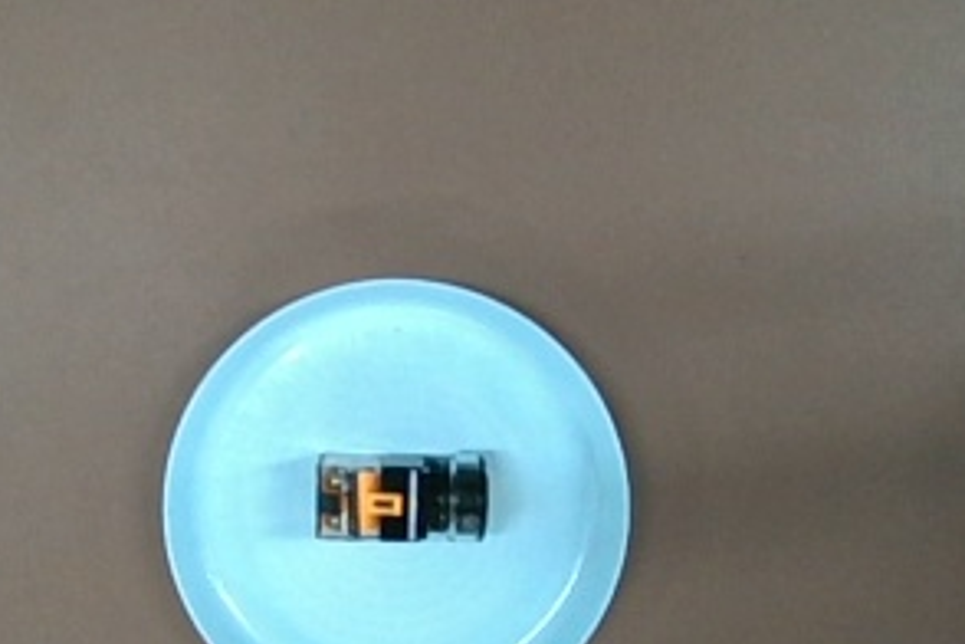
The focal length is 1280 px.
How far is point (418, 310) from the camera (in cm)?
50.2
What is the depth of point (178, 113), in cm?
50.6
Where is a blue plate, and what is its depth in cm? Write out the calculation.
Location: (362, 635)
Edge pixels: (165, 509), (628, 509)
Apparent size = 628 − 165 = 463 px
Real size ≈ 18.6 cm
Depth = focal length × real size ÷ apparent size = 1280 × 18.6 ÷ 463 = 51.4 cm
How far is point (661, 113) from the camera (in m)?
0.501
